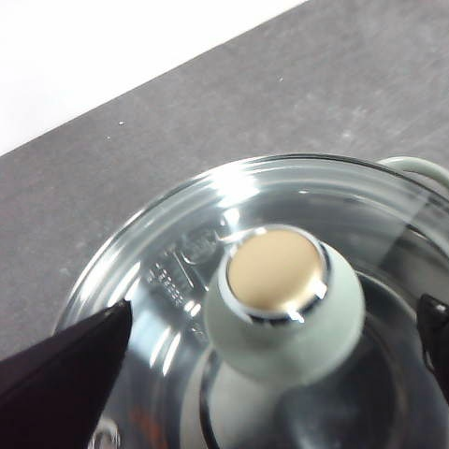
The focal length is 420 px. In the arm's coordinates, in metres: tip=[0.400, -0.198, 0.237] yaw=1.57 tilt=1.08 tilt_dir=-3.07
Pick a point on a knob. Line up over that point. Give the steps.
Knob: pixel (282, 305)
Going straight down, the gripper lands at: (293, 374)
Offset right in the image ≈ -0.001 m
Offset up in the image ≈ 0.018 m
Image right, in the arm's axes = (cos(yaw), sin(yaw)) = (cos(1.57), sin(1.57)) = (0.001, 1.000)
Image up, in the arm's axes = (-sin(yaw), cos(yaw)) = (-1.000, 0.001)
Move = offset right * image right + offset up * image up = -0.001 * (0.001, 1.000) + 0.018 * (-1.000, 0.001) = (-0.018, -0.001) m
New position = tip + move = (0.400, -0.198) + (-0.018, -0.001) = (0.382, -0.199) m
Distance to move = sqrt((-0.018)^2 + (-0.001)^2) = 0.018 m
Lined up before the move (within 0.02 m)? 0.018 < 0.02, so yes
